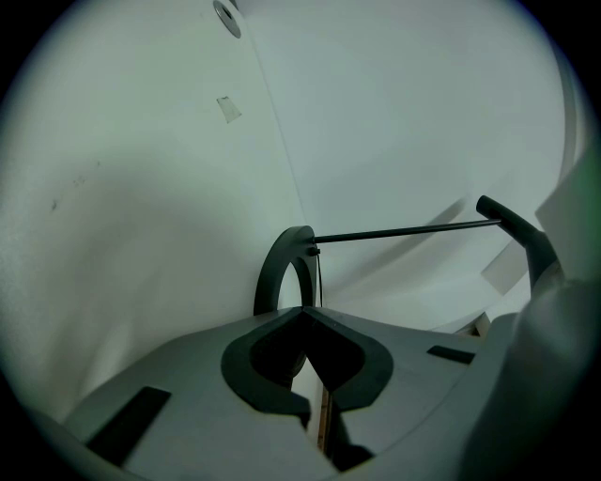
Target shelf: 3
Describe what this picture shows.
A wide-angle view shows a grey gripper with black parts in front of plain white surfaces, with a thin black rod running to a dark piece on the right.

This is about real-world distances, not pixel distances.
How far from point (370, 162) is point (325, 270)?
27 centimetres

From the camera's viewpoint, is the thin rod located at (405, 231) closer in than point (370, 162)?
Yes

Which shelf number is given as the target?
The target is shelf 3.

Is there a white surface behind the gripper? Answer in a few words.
Yes, there is.

Checking: how far is the thin rod located at (405, 231) from point (316, 208)?
17 centimetres

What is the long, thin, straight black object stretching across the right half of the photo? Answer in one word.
Rod

